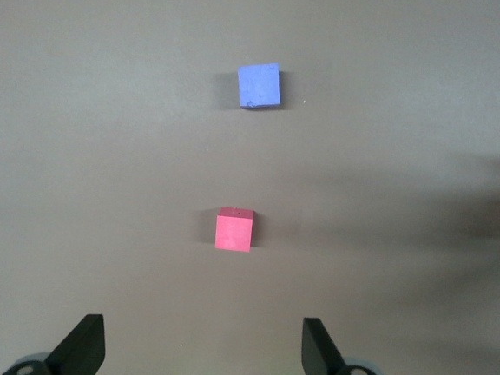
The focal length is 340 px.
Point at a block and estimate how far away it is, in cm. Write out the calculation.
Pixel: (259, 80)
Endpoints: (258, 65), (260, 106)
Apparent size = √((260 − 258)² + (106 − 65)²) = 41 px
Real size ≈ 6.0 cm
Depth = focal length × real size ÷ apparent size = 340 × 6.0 ÷ 41 = 49.8 cm
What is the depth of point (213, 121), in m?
0.582
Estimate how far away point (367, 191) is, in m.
0.586
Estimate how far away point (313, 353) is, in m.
0.131
